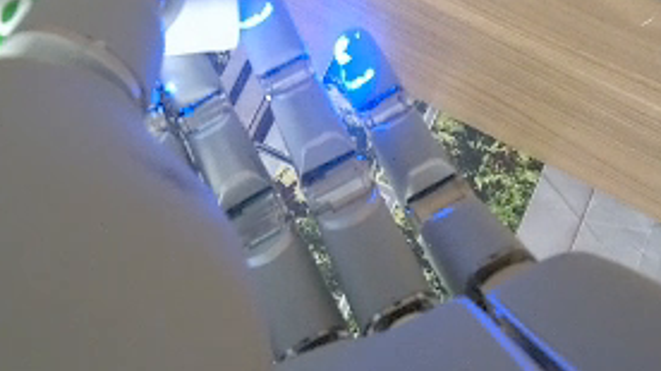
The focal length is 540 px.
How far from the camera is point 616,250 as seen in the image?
1.619 feet

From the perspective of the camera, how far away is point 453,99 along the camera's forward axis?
1.612ft

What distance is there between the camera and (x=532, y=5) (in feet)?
1.061

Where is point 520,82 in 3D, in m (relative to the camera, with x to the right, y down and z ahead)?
(0.140, -0.069, 0.408)

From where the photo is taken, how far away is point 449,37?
402 millimetres

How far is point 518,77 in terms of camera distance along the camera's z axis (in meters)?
0.404

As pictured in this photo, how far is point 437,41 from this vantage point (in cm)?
41.7

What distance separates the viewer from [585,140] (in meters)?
0.431

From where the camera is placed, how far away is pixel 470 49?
0.402 meters

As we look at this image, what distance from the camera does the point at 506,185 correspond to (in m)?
0.515

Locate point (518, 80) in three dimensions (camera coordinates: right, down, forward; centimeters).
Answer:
(13.8, -7.1, 40.7)

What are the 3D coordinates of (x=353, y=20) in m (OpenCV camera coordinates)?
(0.018, -0.128, 0.462)
